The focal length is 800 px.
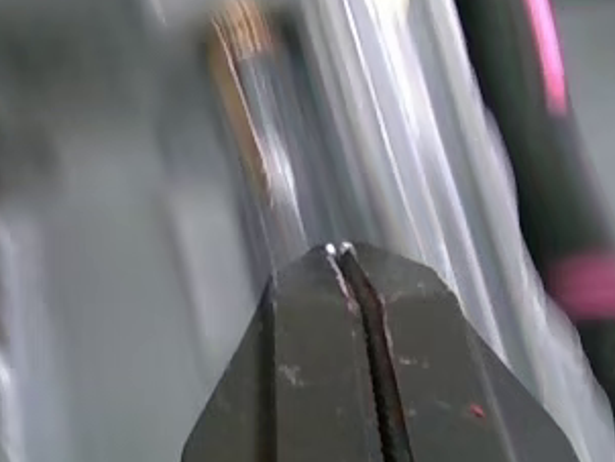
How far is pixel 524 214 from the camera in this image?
12.0 centimetres

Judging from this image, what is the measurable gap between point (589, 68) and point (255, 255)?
0.06m

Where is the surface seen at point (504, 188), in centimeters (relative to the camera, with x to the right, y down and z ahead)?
(3.0, -0.7, 12.0)

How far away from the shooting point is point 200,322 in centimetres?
11.6

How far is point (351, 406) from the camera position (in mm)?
64

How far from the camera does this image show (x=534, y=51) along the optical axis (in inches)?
5.01

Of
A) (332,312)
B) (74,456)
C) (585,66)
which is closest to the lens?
(332,312)

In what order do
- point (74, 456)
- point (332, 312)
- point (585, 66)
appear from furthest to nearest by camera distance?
1. point (585, 66)
2. point (74, 456)
3. point (332, 312)

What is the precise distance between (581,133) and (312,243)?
0.05m

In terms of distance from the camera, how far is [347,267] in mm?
90

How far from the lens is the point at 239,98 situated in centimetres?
12.2

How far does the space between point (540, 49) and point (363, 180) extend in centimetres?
3.8

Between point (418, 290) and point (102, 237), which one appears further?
point (102, 237)

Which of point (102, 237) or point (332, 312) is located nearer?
point (332, 312)

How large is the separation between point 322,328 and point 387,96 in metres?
0.06

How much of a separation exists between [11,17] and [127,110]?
0.88 inches

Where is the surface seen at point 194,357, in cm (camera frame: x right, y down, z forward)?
(-1.6, 1.8, 11.5)

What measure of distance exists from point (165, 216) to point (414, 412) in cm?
6.7

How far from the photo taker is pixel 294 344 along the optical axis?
0.229ft

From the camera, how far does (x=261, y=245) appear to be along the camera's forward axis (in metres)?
0.12

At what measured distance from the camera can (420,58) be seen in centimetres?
12.6

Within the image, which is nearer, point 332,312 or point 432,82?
point 332,312

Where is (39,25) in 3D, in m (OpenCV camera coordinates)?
(-0.041, -0.032, 0.120)
